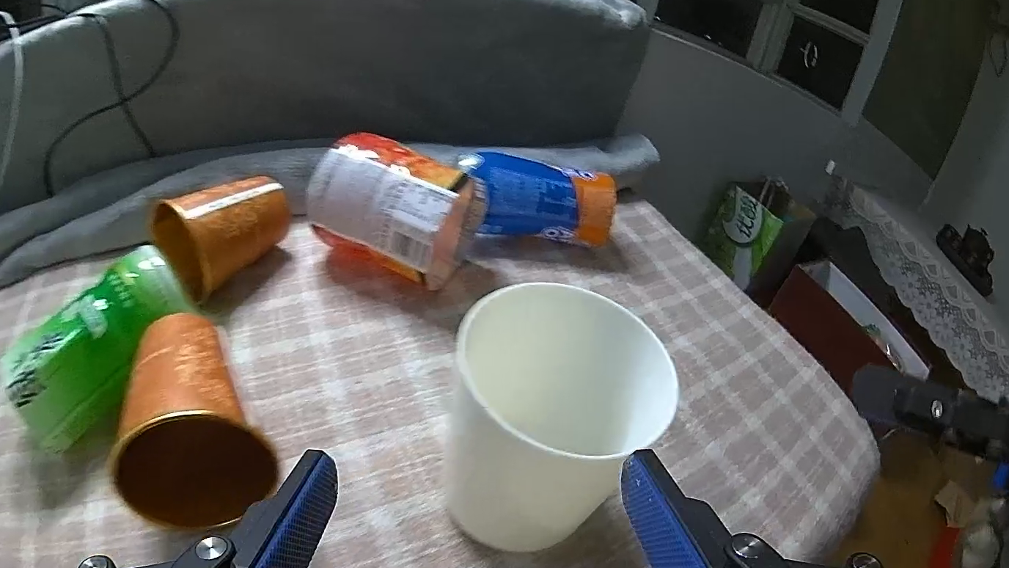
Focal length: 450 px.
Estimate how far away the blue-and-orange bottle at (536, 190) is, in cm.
33.8
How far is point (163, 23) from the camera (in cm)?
20.8
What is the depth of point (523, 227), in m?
0.327
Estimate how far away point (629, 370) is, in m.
0.158
